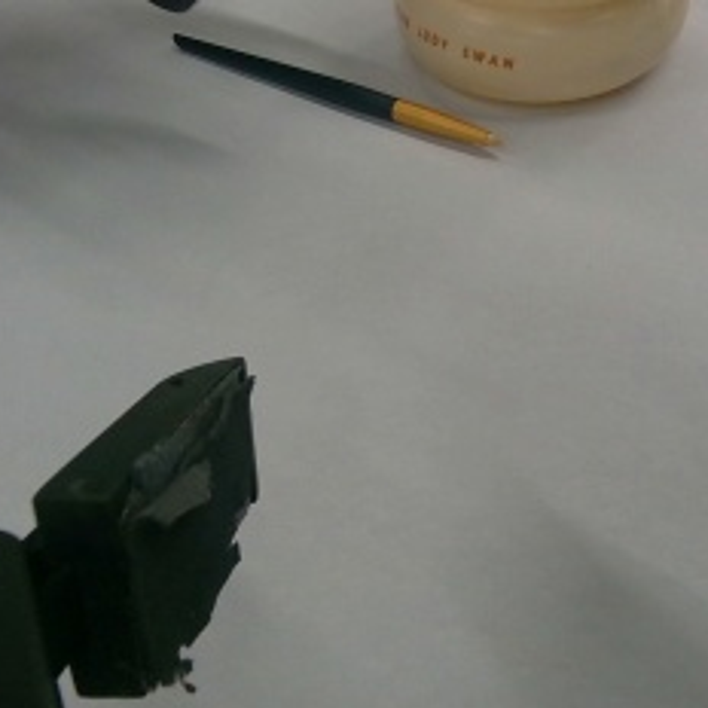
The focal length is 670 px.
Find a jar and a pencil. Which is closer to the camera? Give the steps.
Jar: pixel (538, 53), depth ≈ 20.4 cm
Pencil: pixel (315, 83), depth ≈ 23.5 cm
Comparison: 20.4 < 23.5
Closer: jar
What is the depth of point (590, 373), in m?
0.162
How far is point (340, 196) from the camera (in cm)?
20.5
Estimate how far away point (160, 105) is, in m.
0.240
